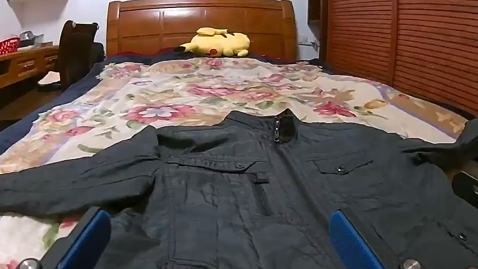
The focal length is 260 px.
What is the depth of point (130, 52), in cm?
171.1
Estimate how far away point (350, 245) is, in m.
0.085
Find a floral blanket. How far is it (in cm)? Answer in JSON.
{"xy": [172, 96], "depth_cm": 92.3}
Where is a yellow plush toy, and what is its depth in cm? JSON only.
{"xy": [215, 43], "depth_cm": 167.0}
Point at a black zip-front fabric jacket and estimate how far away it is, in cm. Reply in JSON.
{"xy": [222, 211], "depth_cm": 31.0}
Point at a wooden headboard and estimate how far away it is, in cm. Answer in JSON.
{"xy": [149, 25], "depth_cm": 177.3}
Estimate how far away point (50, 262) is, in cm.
6.4
